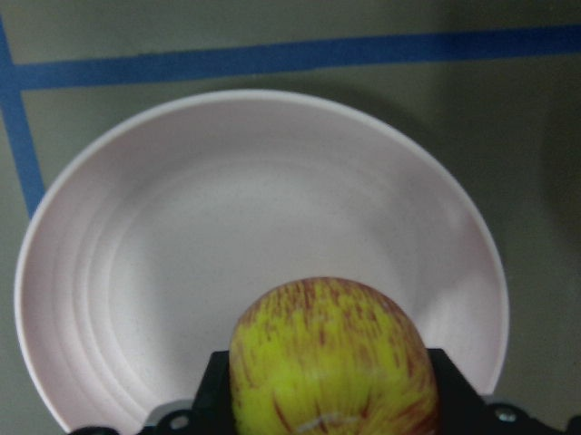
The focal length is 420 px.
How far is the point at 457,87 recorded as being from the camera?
163mm

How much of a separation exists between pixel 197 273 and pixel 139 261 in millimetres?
25

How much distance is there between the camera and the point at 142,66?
0.534ft

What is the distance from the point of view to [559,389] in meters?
0.207

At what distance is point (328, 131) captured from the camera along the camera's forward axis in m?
0.152

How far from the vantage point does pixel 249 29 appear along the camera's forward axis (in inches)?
6.21

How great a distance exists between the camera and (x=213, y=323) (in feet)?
0.634

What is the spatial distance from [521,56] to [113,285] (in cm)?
19.1

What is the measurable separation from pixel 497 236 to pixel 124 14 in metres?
0.175

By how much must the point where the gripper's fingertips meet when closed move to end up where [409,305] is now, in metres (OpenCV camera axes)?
(0.040, -0.018, 0.028)

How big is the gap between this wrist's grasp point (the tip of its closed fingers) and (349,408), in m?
0.046

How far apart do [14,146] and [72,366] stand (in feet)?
0.325

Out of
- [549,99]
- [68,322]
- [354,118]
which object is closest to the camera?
[354,118]

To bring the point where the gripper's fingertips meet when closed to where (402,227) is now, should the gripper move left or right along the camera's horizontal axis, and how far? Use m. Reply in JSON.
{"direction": "right", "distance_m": 0.033}

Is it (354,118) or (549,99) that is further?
(549,99)

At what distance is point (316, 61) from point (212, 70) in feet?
0.132

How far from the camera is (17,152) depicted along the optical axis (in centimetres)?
17.5

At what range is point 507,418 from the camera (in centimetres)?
10.4

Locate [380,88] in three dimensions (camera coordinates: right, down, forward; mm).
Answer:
(34, -50, 163)

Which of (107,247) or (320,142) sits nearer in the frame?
(320,142)

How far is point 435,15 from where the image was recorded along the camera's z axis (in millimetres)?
155

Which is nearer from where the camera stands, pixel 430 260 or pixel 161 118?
pixel 161 118

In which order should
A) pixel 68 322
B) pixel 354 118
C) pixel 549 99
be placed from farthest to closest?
1. pixel 68 322
2. pixel 549 99
3. pixel 354 118

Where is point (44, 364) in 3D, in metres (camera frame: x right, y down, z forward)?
(-0.107, 0.063, 0.178)

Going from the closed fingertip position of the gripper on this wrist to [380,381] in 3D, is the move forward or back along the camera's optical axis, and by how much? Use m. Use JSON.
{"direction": "back", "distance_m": 0.042}

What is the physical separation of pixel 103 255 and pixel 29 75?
7.7cm

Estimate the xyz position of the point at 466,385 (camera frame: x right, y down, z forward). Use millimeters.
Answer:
(50, 50, 123)
